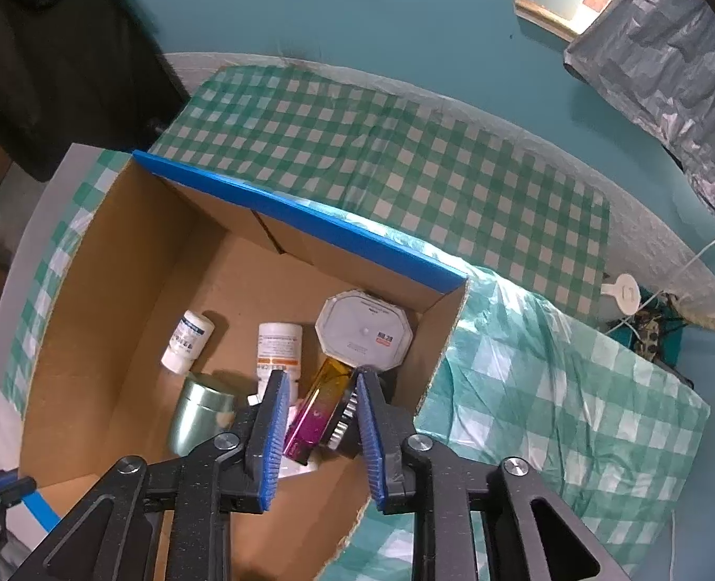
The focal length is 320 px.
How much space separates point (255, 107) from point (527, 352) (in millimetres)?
822

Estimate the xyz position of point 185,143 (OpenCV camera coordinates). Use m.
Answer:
(-0.441, -0.395, 0.702)

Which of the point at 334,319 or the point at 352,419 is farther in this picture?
the point at 334,319

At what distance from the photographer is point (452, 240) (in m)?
0.62

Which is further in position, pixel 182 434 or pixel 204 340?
pixel 204 340

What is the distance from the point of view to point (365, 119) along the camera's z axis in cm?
67.6

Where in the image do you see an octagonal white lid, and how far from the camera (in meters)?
(364,328), 0.229 meters

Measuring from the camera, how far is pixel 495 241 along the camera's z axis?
24.66 inches

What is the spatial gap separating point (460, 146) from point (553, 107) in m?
0.24

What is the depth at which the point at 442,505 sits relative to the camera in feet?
0.18

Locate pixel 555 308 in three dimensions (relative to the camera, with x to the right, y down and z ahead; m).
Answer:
(0.177, 0.015, 0.250)

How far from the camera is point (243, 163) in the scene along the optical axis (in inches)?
27.03

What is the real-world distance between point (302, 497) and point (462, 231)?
1.837 ft

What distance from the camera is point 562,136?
22.33 inches

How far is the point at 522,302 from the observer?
0.829 feet

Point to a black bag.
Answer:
[35, 65]

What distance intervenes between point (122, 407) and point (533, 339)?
0.38 meters

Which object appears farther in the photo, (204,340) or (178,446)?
(204,340)

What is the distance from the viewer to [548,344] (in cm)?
24.4
